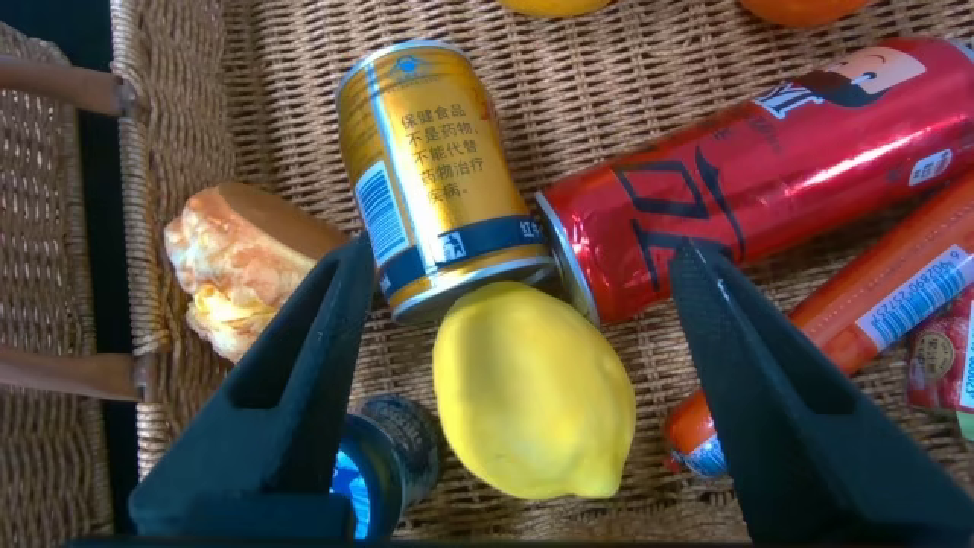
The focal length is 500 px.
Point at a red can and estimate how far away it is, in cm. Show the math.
Position in the image: (746, 168)
Endpoints: (742, 102), (802, 239)
Size in the image = sqrt((802 - 742)^2 + (239 - 102)^2) = 150 px
True size ≈ 5.4 cm
Distance from the camera = focal length * true size / size in the image = 500 * 5.4 / 150 = 18.0 cm
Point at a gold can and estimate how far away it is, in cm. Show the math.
Position in the image: (434, 168)
Endpoints: (359, 201), (502, 157)
Size in the image = sqrt((502 - 359)^2 + (201 - 157)^2) = 150 px
True size ≈ 5.7 cm
Distance from the camera = focal length * true size / size in the image = 500 * 5.7 / 150 = 19.0 cm
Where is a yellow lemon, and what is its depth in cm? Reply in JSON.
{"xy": [533, 388], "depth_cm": 14.4}
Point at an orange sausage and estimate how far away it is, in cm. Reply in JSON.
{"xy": [898, 289], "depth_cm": 17.1}
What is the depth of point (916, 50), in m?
0.168
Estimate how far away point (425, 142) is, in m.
0.178
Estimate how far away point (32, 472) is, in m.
0.206
